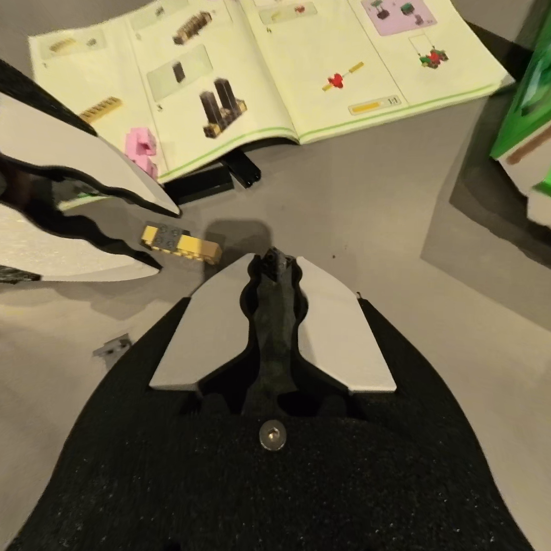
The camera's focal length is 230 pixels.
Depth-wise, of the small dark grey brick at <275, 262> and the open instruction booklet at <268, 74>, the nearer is the small dark grey brick.
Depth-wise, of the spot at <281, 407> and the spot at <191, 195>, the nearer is the spot at <281, 407>.
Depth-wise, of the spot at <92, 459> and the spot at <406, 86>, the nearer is the spot at <92, 459>.
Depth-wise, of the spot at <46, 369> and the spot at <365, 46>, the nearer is the spot at <46, 369>.
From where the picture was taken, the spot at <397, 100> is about 20 centimeters away.
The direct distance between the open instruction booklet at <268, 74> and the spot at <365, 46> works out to 10 centimeters.
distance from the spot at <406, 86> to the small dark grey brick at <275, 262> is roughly 21 centimeters
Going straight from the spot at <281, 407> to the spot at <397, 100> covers 26 centimeters.
